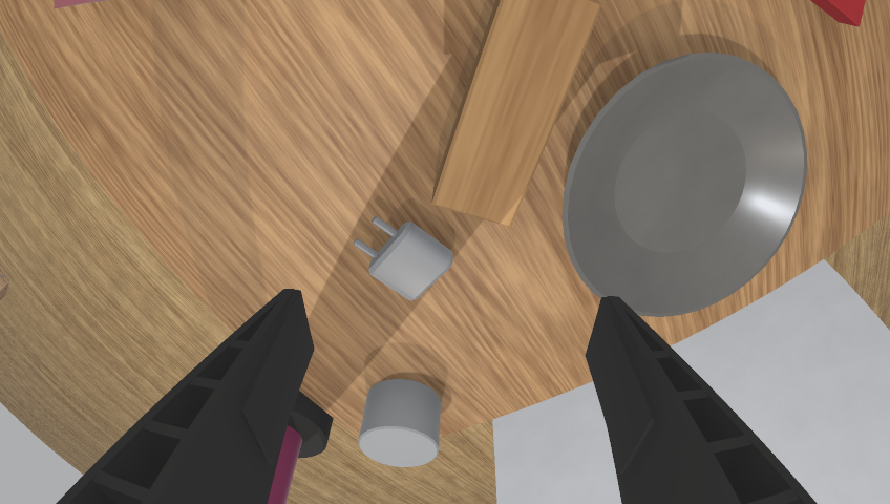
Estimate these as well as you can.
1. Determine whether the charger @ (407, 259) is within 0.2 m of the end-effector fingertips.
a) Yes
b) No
a
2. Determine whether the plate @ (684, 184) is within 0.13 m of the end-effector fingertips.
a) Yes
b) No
b
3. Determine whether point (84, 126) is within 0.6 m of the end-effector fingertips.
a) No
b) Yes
b
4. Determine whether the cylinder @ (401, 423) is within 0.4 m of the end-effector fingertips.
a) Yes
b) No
a
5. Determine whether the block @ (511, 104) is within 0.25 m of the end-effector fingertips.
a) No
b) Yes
b
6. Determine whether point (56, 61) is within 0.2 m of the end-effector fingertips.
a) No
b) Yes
a
